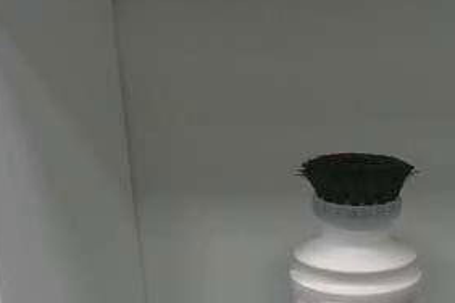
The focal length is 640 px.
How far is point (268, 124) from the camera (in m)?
0.243
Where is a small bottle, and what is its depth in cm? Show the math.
Pixel: (355, 278)
Opposite edges: (291, 270), (418, 268)
Apparent size = √((418 − 291)² + (270 − 268)²) = 127 px
True size ≈ 3.8 cm
Distance from the camera = focal length × true size / apparent size = 640 × 3.8 / 127 = 19.1 cm
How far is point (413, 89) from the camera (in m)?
0.234
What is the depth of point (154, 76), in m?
0.241
